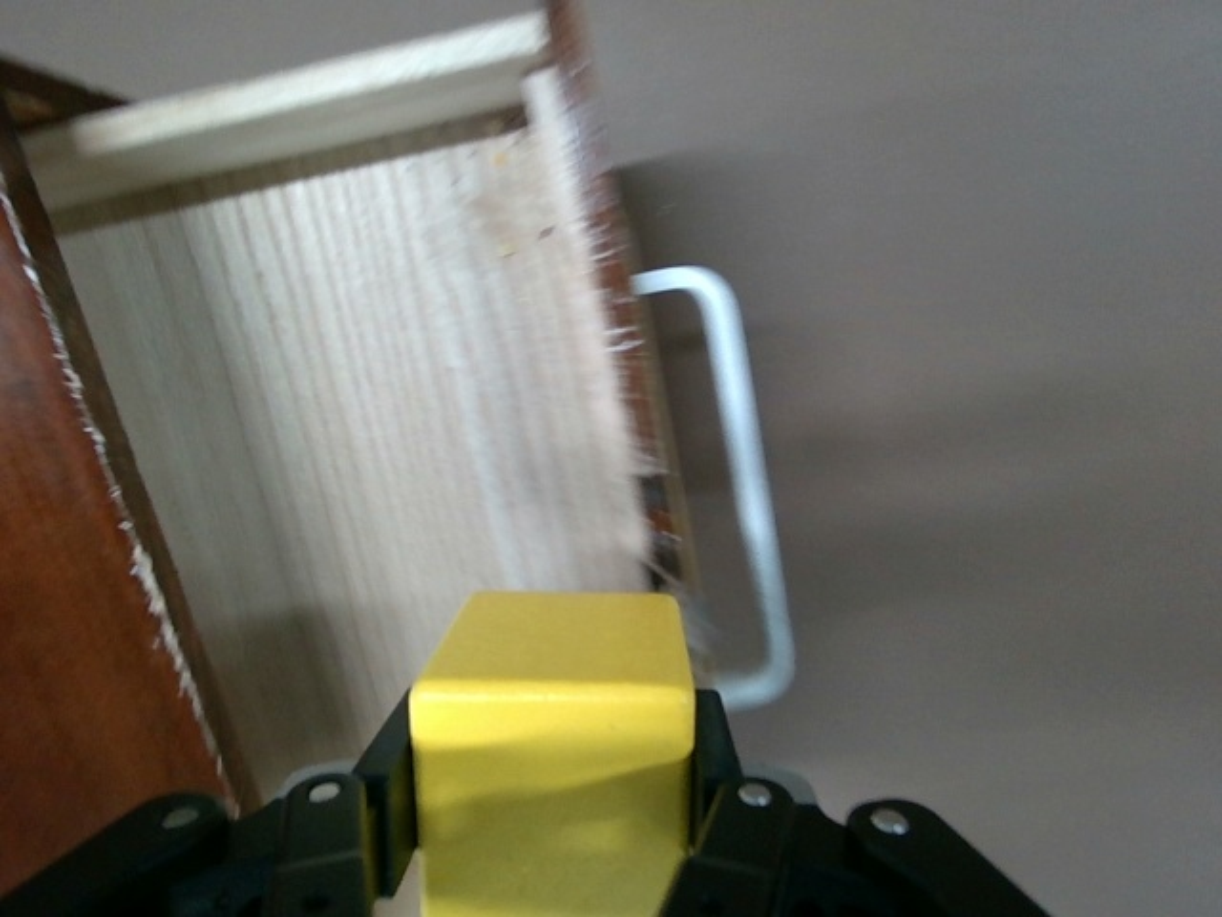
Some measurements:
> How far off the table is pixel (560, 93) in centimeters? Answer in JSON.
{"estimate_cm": 18.0}
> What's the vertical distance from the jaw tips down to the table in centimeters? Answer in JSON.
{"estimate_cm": 26.7}
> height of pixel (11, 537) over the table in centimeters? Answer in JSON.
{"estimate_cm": 21.2}
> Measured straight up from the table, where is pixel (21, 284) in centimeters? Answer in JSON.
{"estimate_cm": 21.1}
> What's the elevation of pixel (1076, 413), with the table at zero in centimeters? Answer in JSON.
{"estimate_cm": 0.0}
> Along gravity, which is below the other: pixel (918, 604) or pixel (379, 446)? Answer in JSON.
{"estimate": "pixel (918, 604)"}
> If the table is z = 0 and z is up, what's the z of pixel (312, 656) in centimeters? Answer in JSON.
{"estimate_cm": 12.7}
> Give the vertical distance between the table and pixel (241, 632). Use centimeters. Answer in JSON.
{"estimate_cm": 12.8}
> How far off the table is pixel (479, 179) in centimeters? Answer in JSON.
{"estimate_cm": 11.8}
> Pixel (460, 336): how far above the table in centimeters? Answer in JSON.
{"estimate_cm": 11.9}
